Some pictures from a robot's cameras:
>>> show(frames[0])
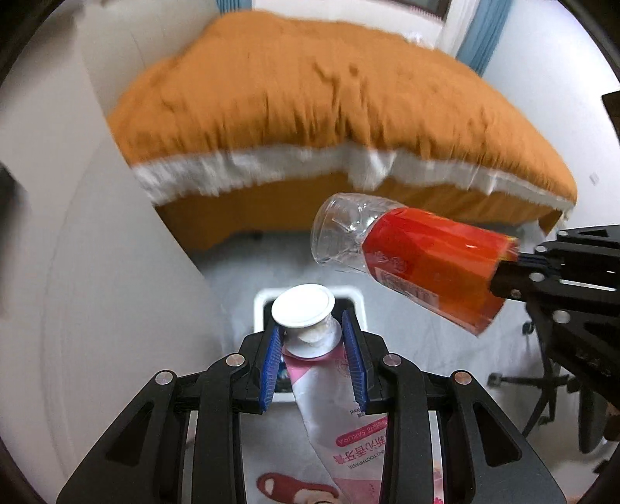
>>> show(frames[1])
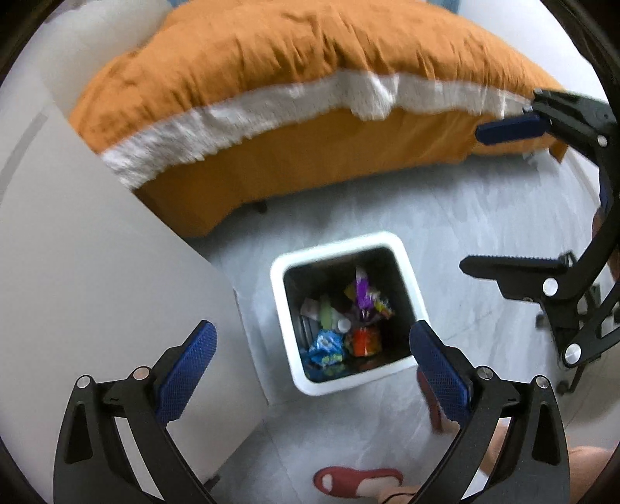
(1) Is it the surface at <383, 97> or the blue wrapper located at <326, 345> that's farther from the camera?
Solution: The blue wrapper located at <326, 345>
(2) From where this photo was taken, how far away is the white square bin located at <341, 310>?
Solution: About 22.9 inches
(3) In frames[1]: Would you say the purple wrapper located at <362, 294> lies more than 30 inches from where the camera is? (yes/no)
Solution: No
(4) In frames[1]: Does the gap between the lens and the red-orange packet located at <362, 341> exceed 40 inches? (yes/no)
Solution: No
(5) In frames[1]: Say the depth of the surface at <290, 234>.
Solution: About 27.9 inches
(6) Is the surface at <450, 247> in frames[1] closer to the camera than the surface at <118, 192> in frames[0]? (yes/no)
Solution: No
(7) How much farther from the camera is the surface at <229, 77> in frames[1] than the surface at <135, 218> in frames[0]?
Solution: 1.6 inches
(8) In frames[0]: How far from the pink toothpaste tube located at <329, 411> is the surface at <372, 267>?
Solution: About 3.0 inches
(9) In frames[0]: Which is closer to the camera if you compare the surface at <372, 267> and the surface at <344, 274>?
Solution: The surface at <372, 267>
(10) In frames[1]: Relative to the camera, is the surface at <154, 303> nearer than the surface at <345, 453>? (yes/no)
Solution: Yes
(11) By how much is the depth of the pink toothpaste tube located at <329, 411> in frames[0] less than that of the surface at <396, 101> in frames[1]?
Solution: 10.7 inches
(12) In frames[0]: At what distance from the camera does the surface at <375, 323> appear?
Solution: About 28.9 inches
